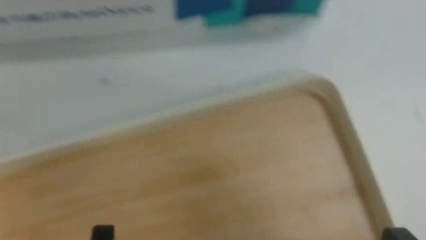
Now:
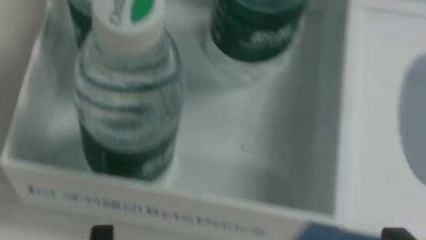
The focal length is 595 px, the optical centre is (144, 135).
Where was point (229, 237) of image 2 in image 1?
[132, 25]
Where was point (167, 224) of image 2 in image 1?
[82, 28]
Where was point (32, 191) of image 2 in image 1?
out of view
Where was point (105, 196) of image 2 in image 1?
[24, 9]
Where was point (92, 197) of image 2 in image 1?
[15, 14]
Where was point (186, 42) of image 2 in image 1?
out of view
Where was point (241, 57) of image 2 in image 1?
out of view
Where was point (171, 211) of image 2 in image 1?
[78, 9]
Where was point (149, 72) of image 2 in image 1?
out of view
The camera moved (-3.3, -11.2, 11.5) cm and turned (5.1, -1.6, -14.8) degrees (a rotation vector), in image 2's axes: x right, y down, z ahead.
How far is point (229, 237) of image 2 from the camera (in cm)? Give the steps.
In image 1: (132, 25)
Lens distortion: small
Without the rotation = (132, 25) rotated by (-5.1, 1.6, 14.8) degrees = (170, 81)
Disparity in y = 81 − 237 = -156 px
Pixels from centre = 81 − 135 = -54 px
Depth = (focal length × move down − pixels from centre × move ahead) / disparity = (595 × (-11.2) − (-54) × 11.5) / (-156) = (-6664 − (-621)) / (-156) = -6043 / (-156) = 38.7 cm
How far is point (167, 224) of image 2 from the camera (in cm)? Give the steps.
In image 1: (82, 28)
Lens distortion: small
Without the rotation = (82, 28) rotated by (-5.1, 1.6, 14.8) degrees = (121, 72)
Disparity in y = 72 − 224 = -152 px
Pixels from centre = 72 − 135 = -63 px
Depth = (focal length × move down − pixels from centre × move ahead) / disparity = (595 × (-11.2) − (-63) × 11.5) / (-152) = (-6664 − (-724.5)) / (-152) = -5939.5 / (-152) = 39.1 cm
